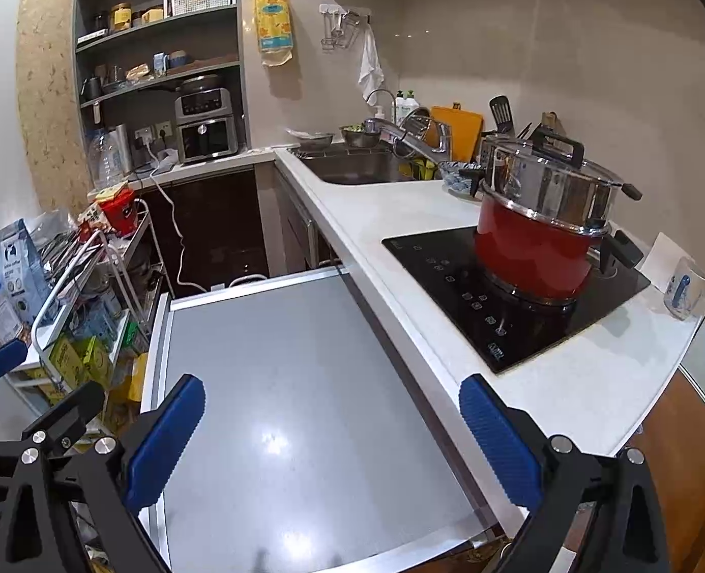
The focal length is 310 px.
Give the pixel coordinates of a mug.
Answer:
(685, 292)

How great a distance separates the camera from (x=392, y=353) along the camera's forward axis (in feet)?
1.532

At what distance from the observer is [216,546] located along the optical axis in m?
0.225

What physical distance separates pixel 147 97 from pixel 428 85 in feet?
4.266

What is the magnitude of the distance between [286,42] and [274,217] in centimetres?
83.1

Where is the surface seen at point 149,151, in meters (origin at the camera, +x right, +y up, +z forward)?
(-0.984, 0.674, 1.202)

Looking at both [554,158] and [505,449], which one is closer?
[505,449]

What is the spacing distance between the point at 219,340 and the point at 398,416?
1.025 ft

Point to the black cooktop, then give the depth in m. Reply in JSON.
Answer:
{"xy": [512, 302], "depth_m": 0.372}

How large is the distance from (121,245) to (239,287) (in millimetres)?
615

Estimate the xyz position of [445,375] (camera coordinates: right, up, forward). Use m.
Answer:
(0.091, -0.086, 0.287)

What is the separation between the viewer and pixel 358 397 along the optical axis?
40.5cm

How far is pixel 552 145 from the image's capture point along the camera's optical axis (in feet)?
1.127

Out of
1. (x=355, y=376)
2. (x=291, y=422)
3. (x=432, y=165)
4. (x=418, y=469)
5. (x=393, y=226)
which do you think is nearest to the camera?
(x=418, y=469)

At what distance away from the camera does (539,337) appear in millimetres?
320

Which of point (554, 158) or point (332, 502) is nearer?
point (332, 502)

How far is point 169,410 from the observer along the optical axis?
0.260ft

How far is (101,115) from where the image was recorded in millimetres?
857

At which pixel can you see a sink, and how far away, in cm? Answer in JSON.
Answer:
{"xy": [359, 165], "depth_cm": 125.8}

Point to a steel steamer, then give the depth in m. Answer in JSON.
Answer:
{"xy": [542, 216], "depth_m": 0.313}

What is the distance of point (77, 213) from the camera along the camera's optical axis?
2.896 feet
